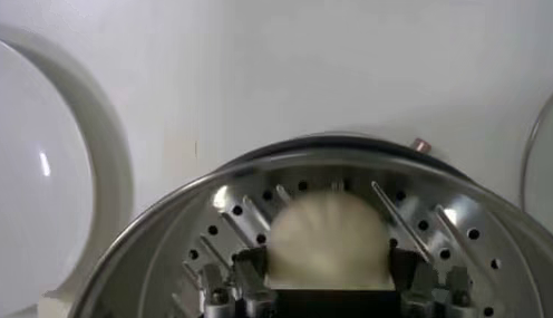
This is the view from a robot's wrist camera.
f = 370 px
What's the z-distance of point (115, 277) from the camera?
around 8.2 inches
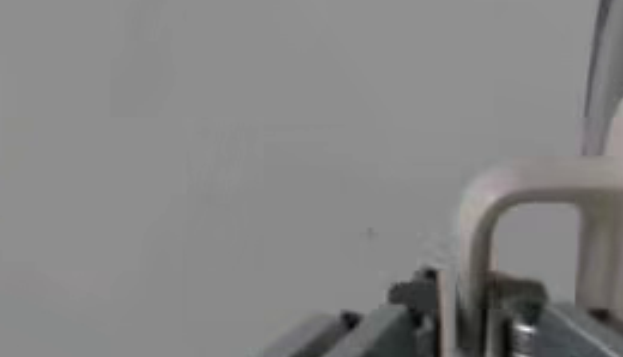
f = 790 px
What's the z-distance of point (564, 46) from the camera?
around 18.5 inches
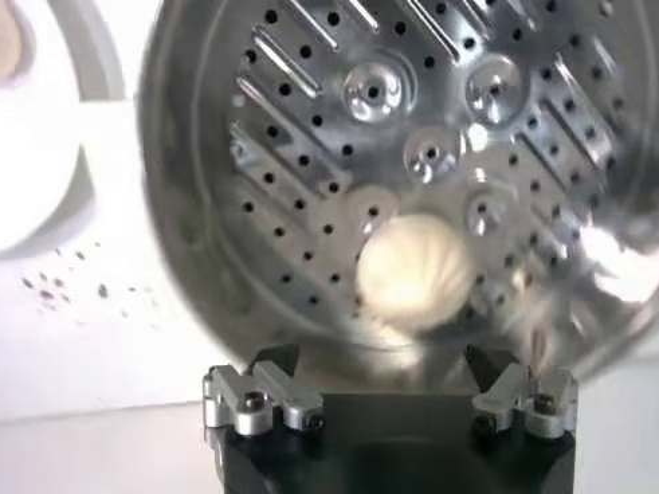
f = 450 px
What's the z-distance of point (581, 145) from the camera?
around 10.6 inches
